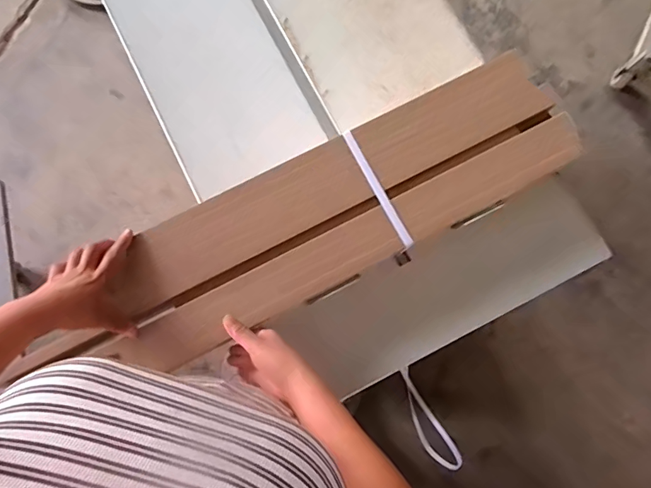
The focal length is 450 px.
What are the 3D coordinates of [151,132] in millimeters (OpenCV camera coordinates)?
(-546, -349, 1377)

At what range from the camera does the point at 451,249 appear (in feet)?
2.36

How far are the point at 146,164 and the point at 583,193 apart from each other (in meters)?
1.50

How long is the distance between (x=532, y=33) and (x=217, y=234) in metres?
1.61

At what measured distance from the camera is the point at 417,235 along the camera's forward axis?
0.66 m

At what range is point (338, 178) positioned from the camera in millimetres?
663

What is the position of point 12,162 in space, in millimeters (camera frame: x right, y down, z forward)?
(-985, -255, 1365)

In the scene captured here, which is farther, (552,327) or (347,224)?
(552,327)

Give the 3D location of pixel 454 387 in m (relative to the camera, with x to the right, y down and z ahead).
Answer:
(0.447, 0.499, 1.574)

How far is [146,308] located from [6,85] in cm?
122.7

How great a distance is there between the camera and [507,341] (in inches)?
62.02

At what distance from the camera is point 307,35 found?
0.80 metres

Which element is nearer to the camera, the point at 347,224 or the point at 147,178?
the point at 347,224

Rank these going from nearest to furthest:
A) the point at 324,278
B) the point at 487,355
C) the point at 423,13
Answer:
1. the point at 324,278
2. the point at 423,13
3. the point at 487,355

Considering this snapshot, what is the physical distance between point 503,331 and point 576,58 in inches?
41.25

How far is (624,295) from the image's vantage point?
161.9 centimetres

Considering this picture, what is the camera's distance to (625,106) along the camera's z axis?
5.236 feet

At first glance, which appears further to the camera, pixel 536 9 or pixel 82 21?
pixel 536 9

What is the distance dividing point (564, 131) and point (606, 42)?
4.357 ft

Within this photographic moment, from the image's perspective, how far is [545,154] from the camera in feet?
2.23

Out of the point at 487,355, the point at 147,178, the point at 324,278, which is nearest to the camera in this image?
the point at 324,278

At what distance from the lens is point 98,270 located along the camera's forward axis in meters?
0.59

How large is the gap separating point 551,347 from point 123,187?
1.51 meters
